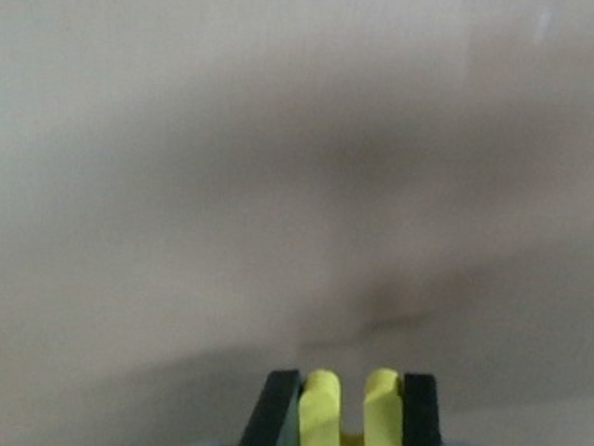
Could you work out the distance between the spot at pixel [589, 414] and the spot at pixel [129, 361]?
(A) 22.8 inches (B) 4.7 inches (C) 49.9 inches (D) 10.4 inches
B
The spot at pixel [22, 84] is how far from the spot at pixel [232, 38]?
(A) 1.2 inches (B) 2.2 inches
B
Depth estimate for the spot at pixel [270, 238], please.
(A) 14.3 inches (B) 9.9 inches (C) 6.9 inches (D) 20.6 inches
C
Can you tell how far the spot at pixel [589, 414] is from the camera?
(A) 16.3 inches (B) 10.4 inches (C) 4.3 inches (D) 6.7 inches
D
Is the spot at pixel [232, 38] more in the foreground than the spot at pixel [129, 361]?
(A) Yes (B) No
A
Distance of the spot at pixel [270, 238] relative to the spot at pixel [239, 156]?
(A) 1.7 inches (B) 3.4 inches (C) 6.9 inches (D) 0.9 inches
D
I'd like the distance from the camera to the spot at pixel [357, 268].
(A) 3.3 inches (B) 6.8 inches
B
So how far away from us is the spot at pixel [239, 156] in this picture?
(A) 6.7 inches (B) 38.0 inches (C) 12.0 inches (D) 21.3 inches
A
